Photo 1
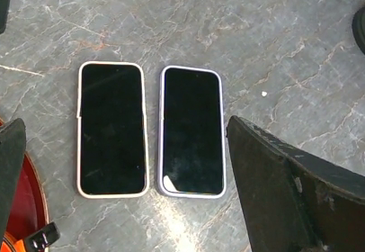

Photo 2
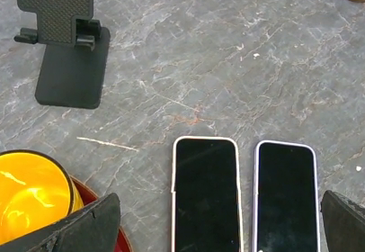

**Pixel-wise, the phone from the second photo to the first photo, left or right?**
Left.

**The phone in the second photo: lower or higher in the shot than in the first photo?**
Lower.

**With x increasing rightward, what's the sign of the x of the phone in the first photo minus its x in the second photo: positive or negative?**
Negative.

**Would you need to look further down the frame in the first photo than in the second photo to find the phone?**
No.

